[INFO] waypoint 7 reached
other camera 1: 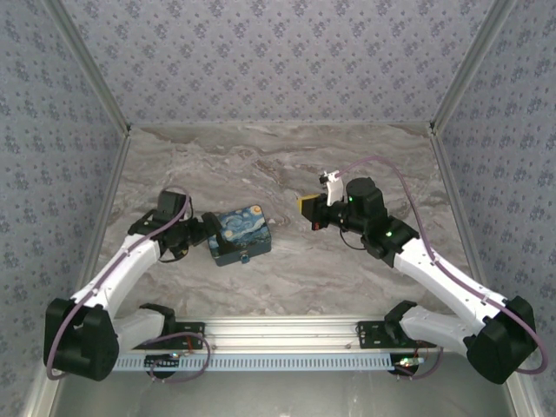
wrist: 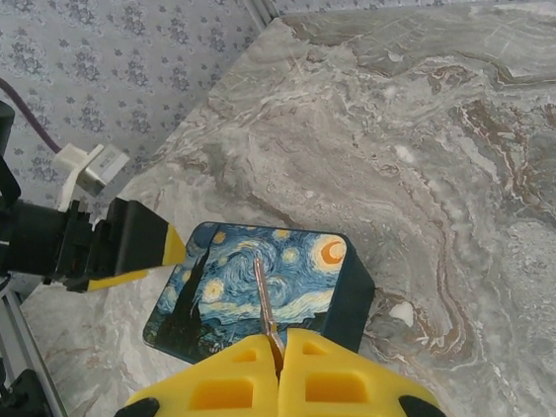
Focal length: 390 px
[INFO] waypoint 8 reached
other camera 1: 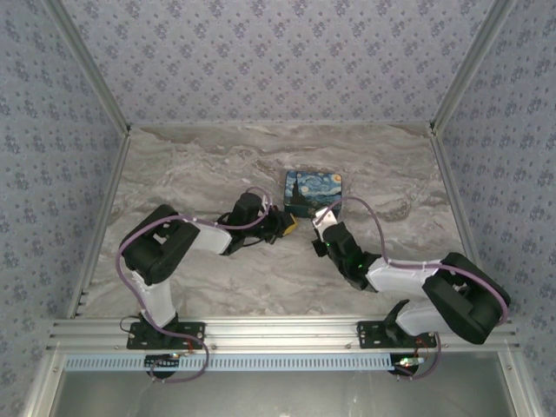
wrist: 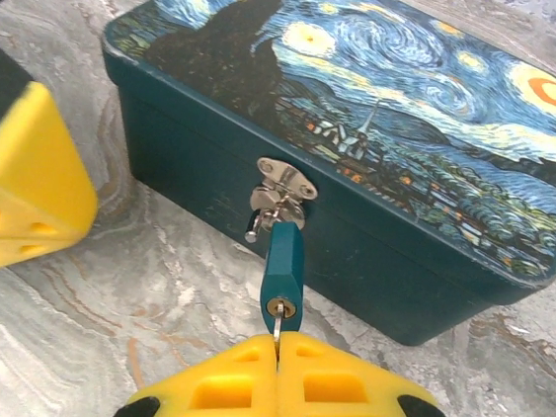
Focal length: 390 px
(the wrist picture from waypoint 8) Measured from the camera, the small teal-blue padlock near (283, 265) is 106 millimeters away.
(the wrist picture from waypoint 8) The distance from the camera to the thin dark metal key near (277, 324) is 102 millimeters.
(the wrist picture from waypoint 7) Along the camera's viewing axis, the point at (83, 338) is 494 millimeters out.
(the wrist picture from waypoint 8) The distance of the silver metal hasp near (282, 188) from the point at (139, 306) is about 79 millimeters.
